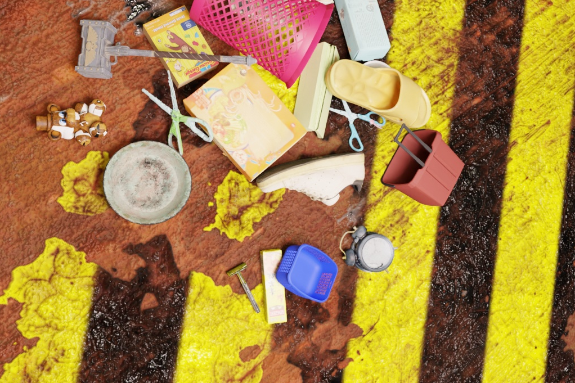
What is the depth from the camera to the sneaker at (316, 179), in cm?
106.2
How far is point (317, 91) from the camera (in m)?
1.033
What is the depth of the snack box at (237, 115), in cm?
100.4
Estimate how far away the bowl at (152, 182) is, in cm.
97.4
